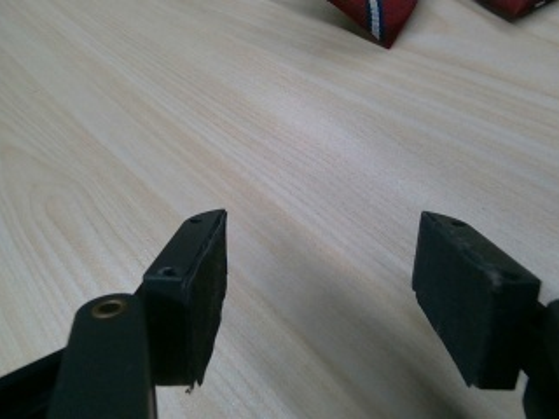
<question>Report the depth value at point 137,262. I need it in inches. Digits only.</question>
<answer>5.8</answer>
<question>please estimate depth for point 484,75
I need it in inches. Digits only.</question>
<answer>5.7</answer>
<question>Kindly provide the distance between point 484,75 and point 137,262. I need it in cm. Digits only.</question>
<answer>15.3</answer>
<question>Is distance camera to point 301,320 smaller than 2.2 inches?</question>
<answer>No.</answer>
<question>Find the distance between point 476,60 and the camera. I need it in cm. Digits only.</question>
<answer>14.8</answer>
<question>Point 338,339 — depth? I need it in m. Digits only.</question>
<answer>0.118</answer>
